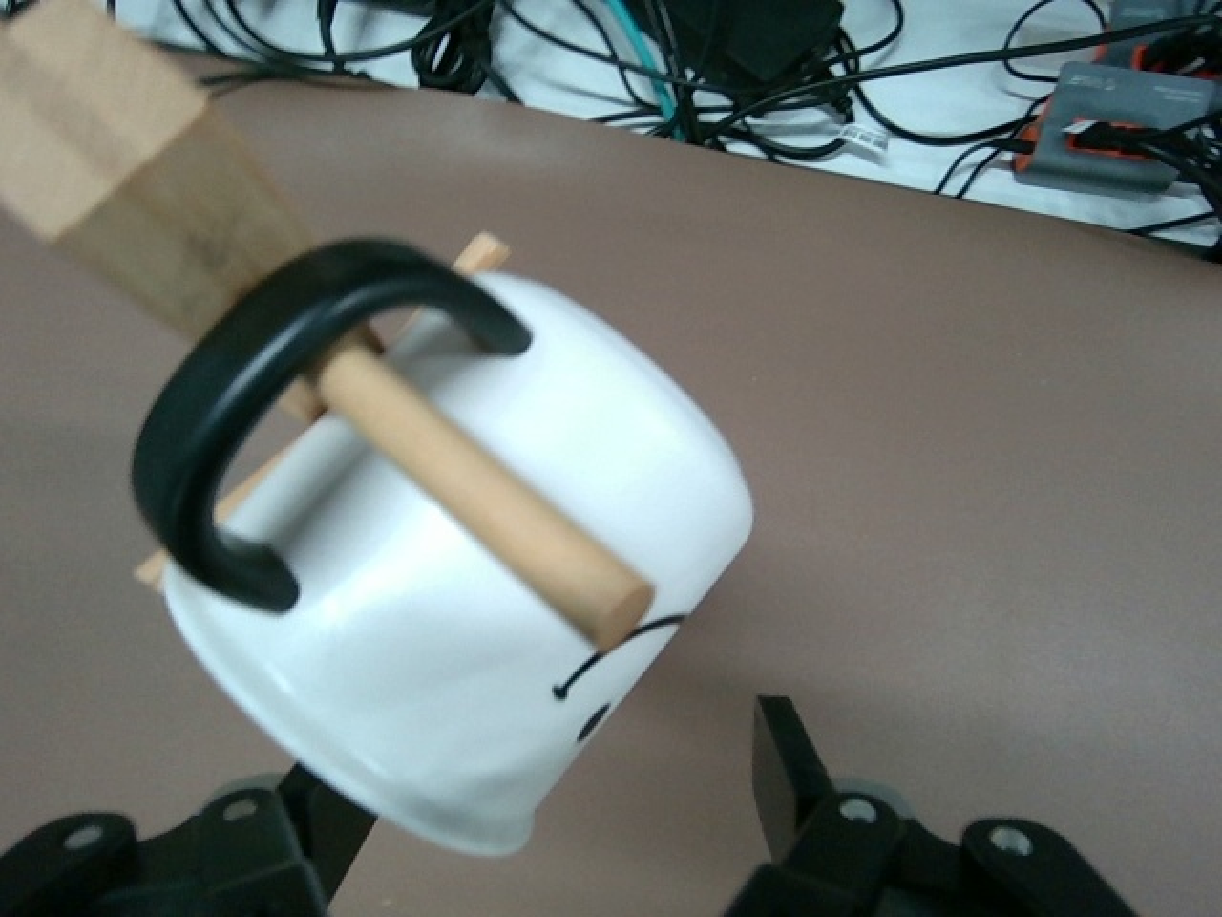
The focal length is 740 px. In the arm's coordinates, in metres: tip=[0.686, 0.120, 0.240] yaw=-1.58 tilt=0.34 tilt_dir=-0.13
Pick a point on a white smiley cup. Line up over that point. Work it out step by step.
White smiley cup: at (417, 677)
Where the gripper would land: (570, 746)
Error right in the image ≈ -0.024 m
Error up in the image ≈ 0.017 m
Image right, in the arm's axes = (cos(yaw), sin(yaw)) = (cos(-1.58), sin(-1.58)) = (-0.009, -1.000)
Image up, in the arm's axes = (-sin(yaw), cos(yaw)) = (1.000, -0.009)
Move = error right × image right + error up × image up = -0.024 × (-0.009, -1.000) + 0.017 × (1.000, -0.009) = (0.017, 0.024) m
Goal = tip + move = (0.686, 0.120) + (0.017, 0.024) = (0.703, 0.144) m
Length of the move = √(0.017² + 0.024²) = 0.029 m
Lined up to begin with (within 0.02 m)? 0.029 ≥ 0.02, so no
